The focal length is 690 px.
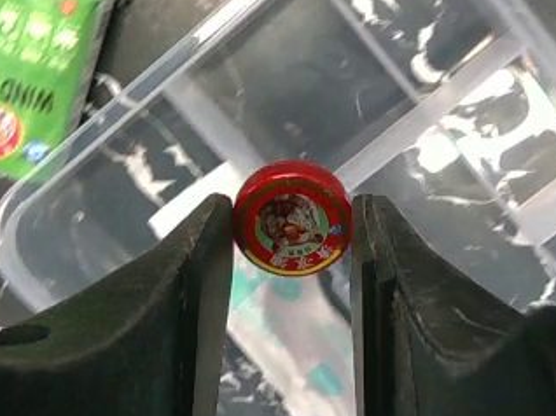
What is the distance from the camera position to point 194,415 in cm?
9.5

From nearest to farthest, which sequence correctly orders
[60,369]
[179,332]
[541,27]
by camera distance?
1. [60,369]
2. [179,332]
3. [541,27]

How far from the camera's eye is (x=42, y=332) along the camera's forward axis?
0.256ft

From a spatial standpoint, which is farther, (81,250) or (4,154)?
(81,250)

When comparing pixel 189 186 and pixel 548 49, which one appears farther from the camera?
pixel 189 186

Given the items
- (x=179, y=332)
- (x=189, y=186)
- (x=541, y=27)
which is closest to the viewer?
(x=179, y=332)

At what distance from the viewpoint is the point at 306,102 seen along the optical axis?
0.670ft

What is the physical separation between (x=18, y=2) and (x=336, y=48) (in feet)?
0.287

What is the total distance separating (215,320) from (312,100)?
0.107 meters

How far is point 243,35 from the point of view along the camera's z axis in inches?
7.87

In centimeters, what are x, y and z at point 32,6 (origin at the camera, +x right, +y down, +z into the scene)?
(-6.5, -5.3, 18.1)

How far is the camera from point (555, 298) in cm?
21.6

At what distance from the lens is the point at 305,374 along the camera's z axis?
0.230m

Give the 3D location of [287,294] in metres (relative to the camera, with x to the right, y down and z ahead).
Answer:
(0.003, 0.027, 0.221)

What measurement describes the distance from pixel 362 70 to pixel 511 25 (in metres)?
0.046

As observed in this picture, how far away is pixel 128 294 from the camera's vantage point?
0.092m

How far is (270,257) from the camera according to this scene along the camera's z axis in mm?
152

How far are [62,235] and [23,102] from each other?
1.96 inches

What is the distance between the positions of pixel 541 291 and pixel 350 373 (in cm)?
6.6

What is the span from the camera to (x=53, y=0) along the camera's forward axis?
7.11 inches

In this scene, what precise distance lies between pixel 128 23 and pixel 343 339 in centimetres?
11.8

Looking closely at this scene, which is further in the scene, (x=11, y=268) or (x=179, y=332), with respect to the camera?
(x=11, y=268)

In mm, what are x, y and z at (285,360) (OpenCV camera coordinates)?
(3, 49, 229)
